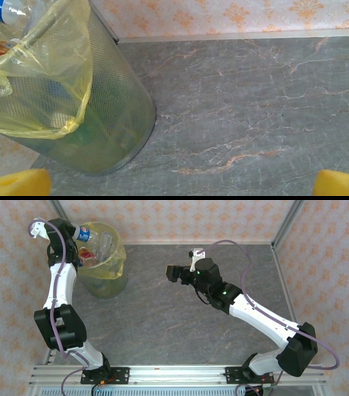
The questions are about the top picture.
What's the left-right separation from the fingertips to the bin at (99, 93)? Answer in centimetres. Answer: left 11.4 centimetres
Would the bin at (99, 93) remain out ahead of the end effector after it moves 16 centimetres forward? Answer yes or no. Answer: yes
